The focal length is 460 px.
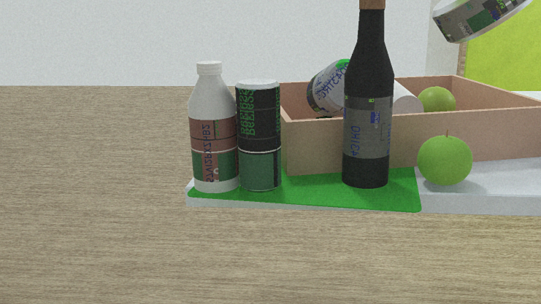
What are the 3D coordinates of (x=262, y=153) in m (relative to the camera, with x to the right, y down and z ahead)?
(-0.009, 0.002, 0.547)

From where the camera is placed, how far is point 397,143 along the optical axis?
625 millimetres

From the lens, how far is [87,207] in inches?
88.84

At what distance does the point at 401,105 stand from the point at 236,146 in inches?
12.25

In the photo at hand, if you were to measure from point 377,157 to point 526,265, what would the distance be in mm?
1428

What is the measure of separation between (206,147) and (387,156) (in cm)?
22.2

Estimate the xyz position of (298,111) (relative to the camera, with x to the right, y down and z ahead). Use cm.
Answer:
(5.6, -7.8, 89.5)

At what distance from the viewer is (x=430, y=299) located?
58.79 inches

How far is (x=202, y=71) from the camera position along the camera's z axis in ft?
1.762

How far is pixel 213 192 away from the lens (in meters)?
0.569

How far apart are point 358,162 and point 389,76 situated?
11.0 centimetres

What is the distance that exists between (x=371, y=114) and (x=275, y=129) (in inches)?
4.54

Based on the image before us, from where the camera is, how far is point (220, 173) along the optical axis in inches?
22.13

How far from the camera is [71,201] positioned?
2.328m

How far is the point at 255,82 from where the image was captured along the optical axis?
0.542 m

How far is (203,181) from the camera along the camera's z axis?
568 millimetres

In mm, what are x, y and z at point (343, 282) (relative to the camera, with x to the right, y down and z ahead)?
(256, 457, 1599)
